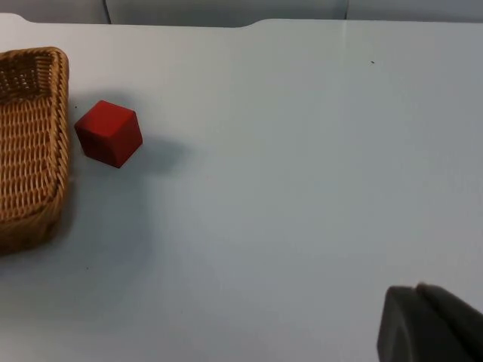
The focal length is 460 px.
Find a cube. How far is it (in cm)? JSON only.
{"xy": [109, 133], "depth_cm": 50.3}
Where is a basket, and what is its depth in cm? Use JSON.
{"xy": [35, 136], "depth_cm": 54.9}
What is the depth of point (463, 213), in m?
0.477
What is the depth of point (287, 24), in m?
0.734
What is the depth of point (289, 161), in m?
0.533
